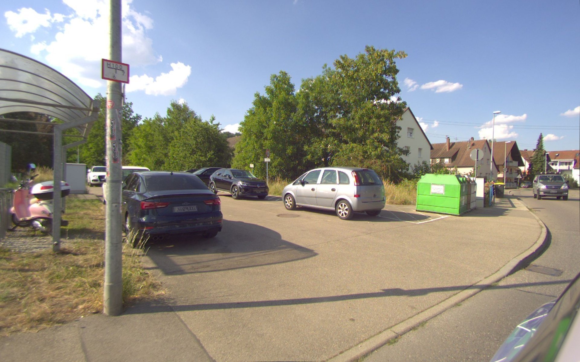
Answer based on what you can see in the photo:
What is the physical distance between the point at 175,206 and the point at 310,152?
22.1m

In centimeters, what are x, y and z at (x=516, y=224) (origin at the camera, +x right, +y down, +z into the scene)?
(689, 135, 897)

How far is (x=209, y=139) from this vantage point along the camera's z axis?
40040 millimetres

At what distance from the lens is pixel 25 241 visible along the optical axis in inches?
223

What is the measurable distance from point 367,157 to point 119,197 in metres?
21.0

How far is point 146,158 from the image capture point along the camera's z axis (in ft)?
177

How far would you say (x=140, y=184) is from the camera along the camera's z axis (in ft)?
19.1

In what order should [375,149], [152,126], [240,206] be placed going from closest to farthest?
[240,206]
[375,149]
[152,126]

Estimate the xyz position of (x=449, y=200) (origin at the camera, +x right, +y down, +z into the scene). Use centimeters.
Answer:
(599, 81, 1103)

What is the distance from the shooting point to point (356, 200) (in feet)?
29.2

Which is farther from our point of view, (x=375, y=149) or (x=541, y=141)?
(x=541, y=141)

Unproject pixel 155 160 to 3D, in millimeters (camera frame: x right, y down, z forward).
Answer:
(-24373, -3053, 55840)

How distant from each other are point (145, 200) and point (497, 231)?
824 cm

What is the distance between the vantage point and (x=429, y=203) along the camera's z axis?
11.5 m

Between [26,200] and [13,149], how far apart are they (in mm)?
29074

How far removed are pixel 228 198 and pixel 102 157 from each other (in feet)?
217

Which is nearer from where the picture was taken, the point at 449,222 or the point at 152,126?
the point at 449,222

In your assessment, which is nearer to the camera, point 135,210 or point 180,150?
point 135,210

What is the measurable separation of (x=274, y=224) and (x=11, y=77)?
625 centimetres

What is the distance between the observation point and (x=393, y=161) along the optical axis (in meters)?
21.2

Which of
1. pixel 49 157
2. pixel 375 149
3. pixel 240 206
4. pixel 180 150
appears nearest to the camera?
pixel 240 206

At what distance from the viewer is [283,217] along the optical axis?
9.35m

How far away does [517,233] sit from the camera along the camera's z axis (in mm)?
7443
